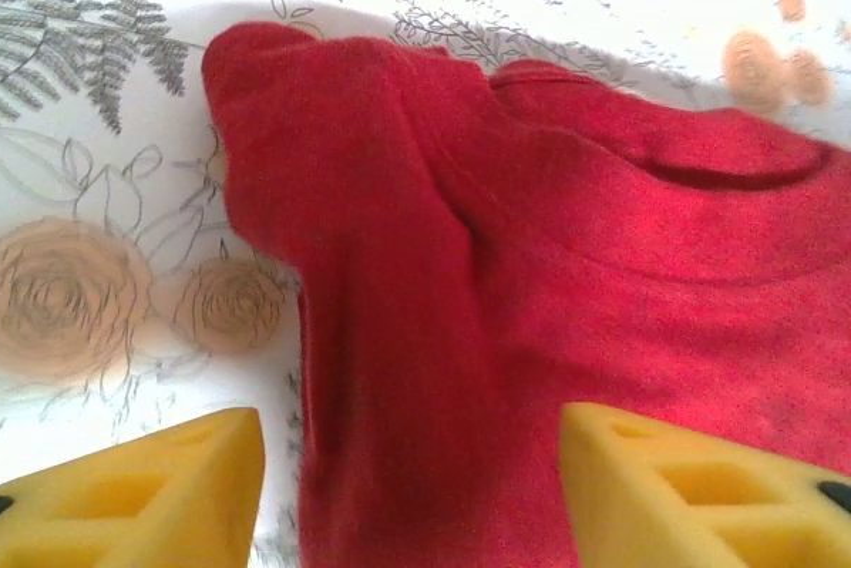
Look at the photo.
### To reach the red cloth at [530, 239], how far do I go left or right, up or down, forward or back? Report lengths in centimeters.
2.7 to the right, 1.5 up, 4.1 forward

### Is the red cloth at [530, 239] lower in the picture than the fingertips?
no

